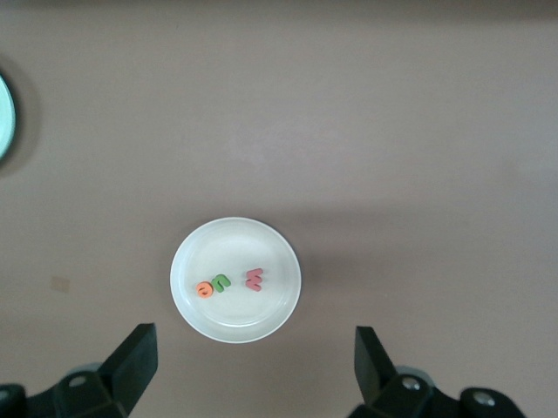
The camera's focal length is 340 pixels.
Question: How far away does the beige plate at pixel column 236, row 239 sit from the point where this was shot?
A) 305 mm B) 1593 mm C) 529 mm D) 918 mm
Answer: C)

Question: How far away does the spot at pixel column 250, row 114 sit from the point where this was shot?
A) 281 mm B) 513 mm
Answer: B)

Question: How far away does the spot at pixel column 10, row 227 sit from the point where this was shot?
A) 1384 mm B) 535 mm C) 861 mm D) 2227 mm
Answer: B)

Question: How far away does the spot at pixel column 264, row 232 sit from the point where this was shot?
A) 241 mm B) 520 mm C) 1121 mm D) 112 mm
Answer: B)

Question: How far away does the spot at pixel column 483, row 100 sit from the point where this was shot?
A) 507 mm B) 1064 mm C) 115 mm D) 241 mm
Answer: A)

Question: How far away does the spot at pixel column 18, row 247 sit from the point where this was shot?
A) 330 mm B) 124 mm C) 202 mm D) 538 mm
Answer: D)

Question: I need to know if the spot at pixel column 300, row 146 is closer than 200 mm to the camera.
A) Yes B) No
Answer: B)

